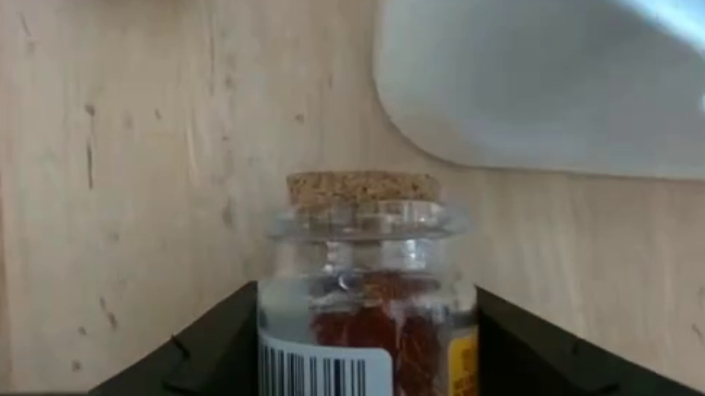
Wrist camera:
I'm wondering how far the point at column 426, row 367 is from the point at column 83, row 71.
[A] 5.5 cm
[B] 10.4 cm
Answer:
[B] 10.4 cm
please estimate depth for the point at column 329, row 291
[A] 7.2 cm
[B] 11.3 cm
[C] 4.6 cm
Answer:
[A] 7.2 cm
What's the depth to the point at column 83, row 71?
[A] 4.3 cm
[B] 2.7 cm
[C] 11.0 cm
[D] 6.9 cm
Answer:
[C] 11.0 cm
